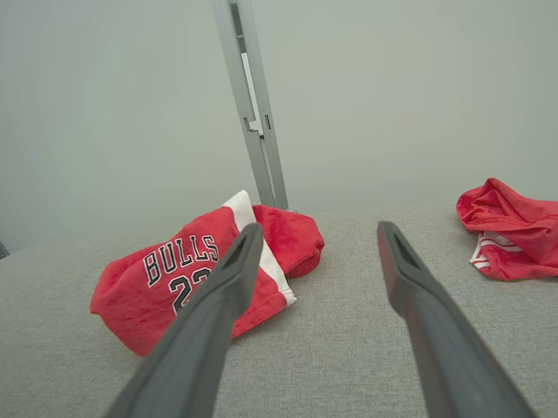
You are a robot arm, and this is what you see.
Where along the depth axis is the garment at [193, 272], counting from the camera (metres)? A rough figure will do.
Close to 0.25 m.

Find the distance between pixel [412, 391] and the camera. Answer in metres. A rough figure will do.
I'd estimate 0.20 m.

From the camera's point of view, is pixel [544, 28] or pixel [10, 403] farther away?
Looks like pixel [544, 28].

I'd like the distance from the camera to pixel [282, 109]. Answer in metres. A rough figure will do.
Estimated at 0.70 m.

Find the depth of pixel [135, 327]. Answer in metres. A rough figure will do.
Roughly 0.23 m.

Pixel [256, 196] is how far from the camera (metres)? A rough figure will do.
It's 0.82 m away.

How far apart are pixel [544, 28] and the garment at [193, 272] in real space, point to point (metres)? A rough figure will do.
0.82 m or so.

